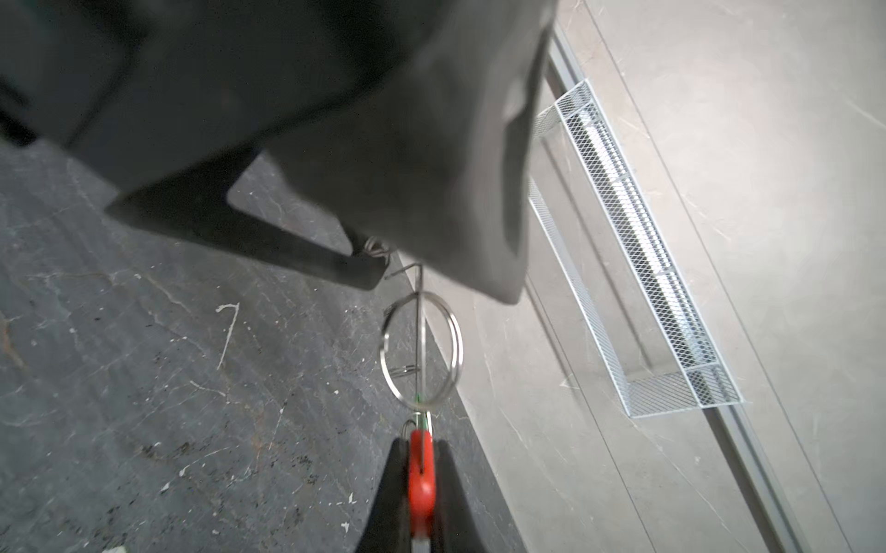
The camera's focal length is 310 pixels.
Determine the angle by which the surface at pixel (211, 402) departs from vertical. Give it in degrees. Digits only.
90
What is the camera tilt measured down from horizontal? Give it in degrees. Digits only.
23
